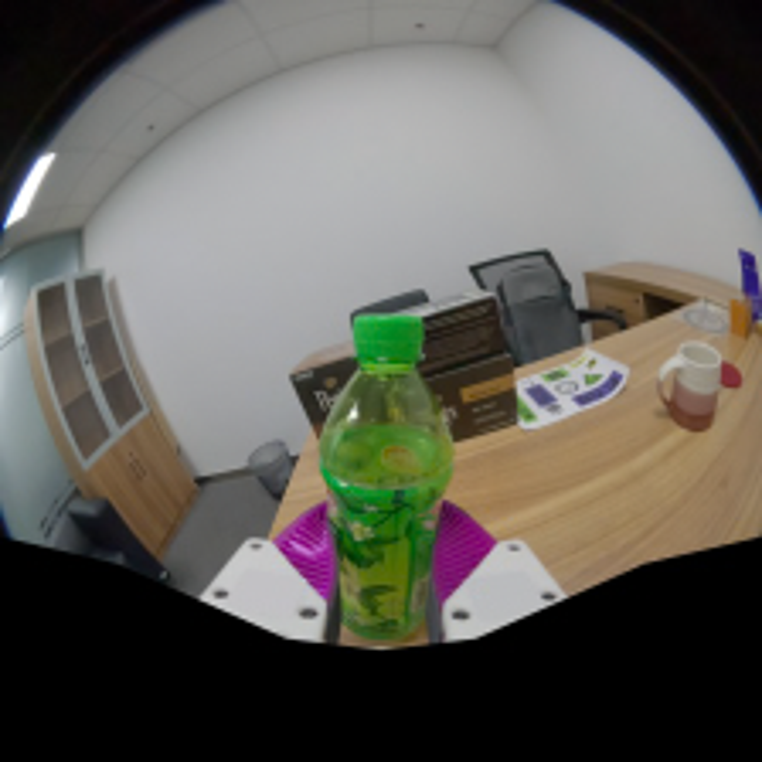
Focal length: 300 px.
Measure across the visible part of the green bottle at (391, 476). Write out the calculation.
Physical span: about 4.0 cm
Opposite edges: (324, 476), (447, 476)
Apparent span = 447 - 324 = 123 px
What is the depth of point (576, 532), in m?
0.183
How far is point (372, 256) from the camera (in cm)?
144.6
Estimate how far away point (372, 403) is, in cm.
9.3
